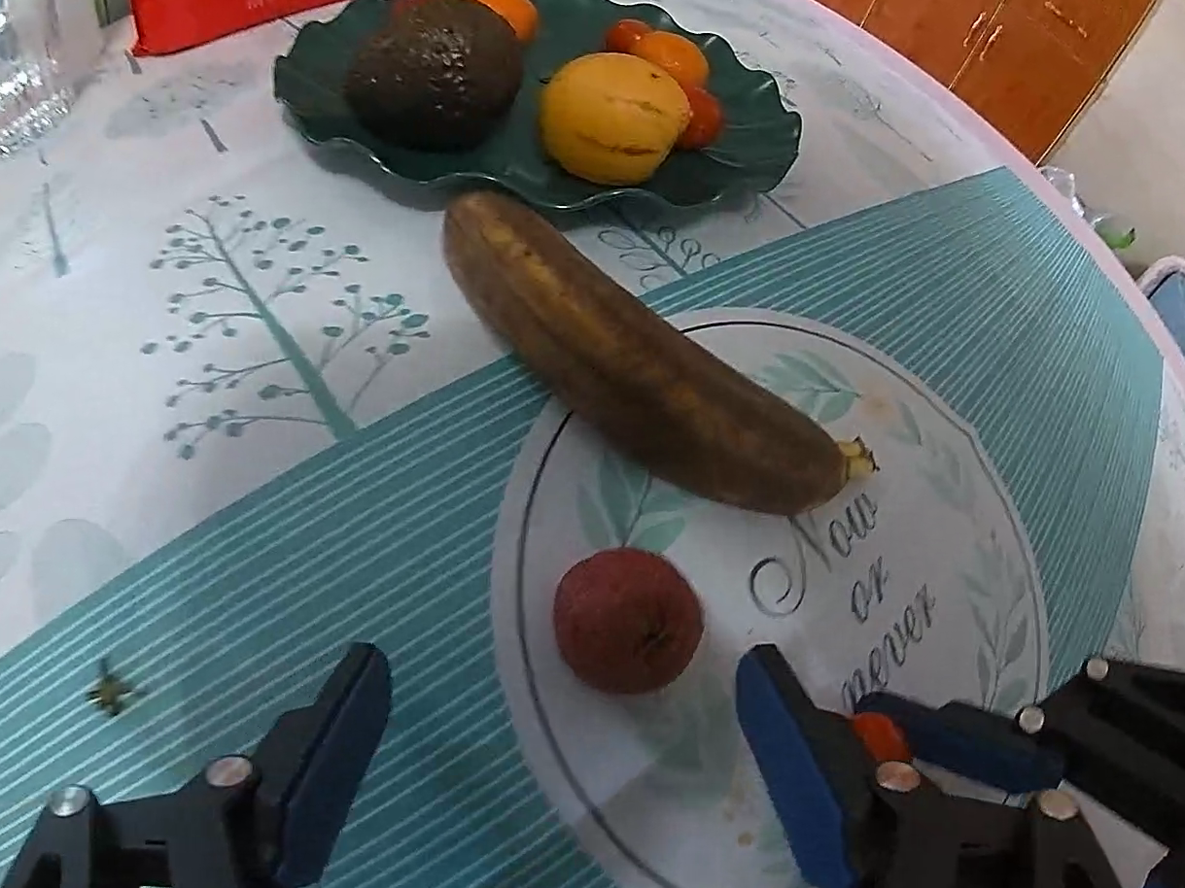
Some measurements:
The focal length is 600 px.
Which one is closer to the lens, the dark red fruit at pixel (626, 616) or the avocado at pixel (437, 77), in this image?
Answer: the dark red fruit
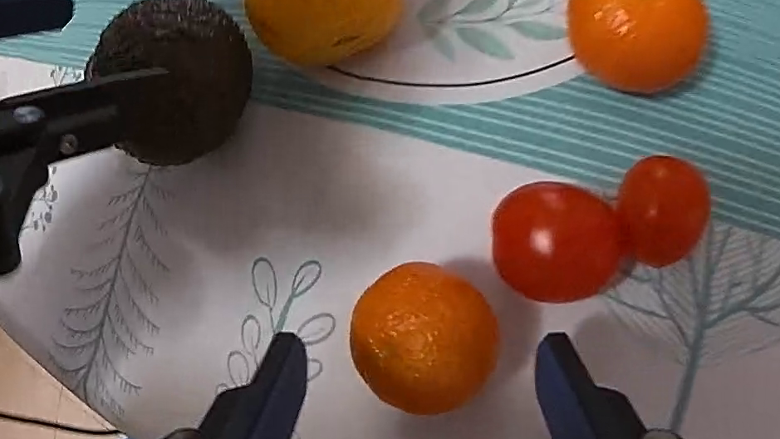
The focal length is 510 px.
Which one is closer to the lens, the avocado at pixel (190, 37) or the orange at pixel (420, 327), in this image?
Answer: the orange
